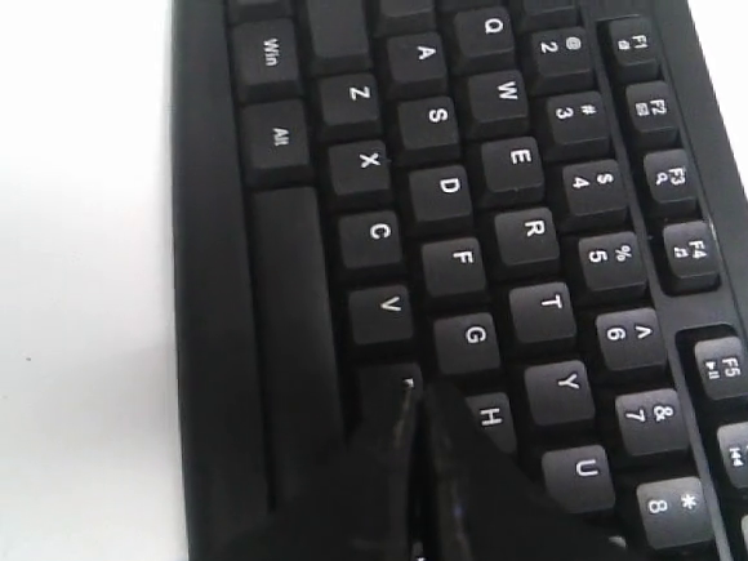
| the space bar @ (294,297) offset left or right (millimetres; use signs: + is right) | -29 |
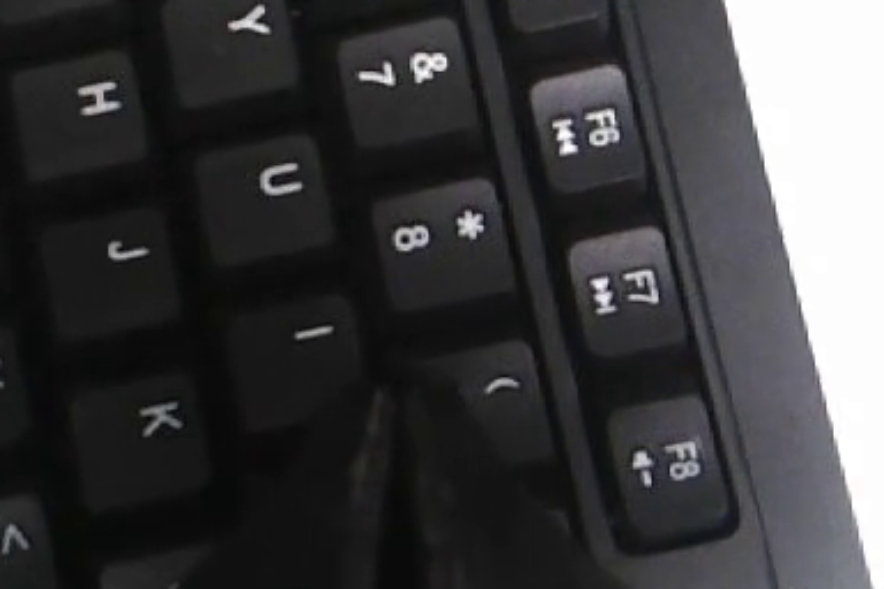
| the keys offset left or right (millimetres; positive means right) | -36 |
